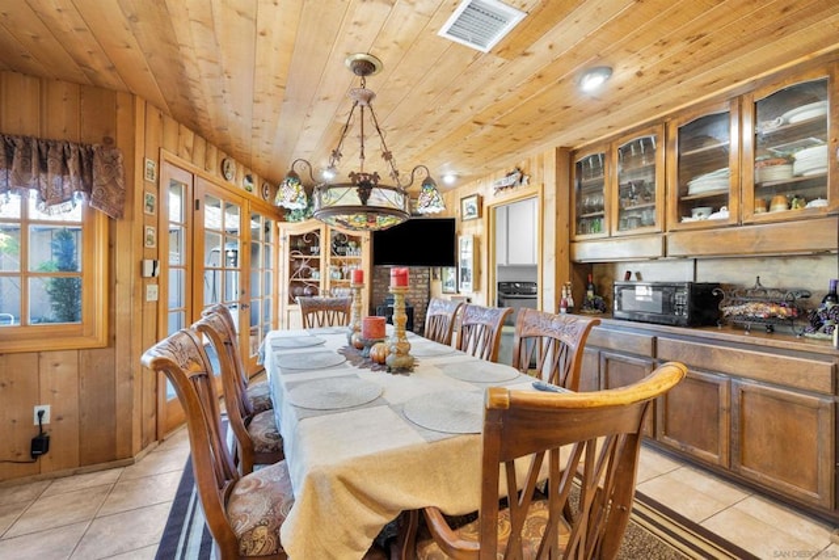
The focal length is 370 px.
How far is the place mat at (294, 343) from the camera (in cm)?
241.0
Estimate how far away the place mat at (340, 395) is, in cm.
139.6
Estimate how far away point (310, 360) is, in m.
1.916
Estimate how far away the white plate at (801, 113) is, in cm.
198.2
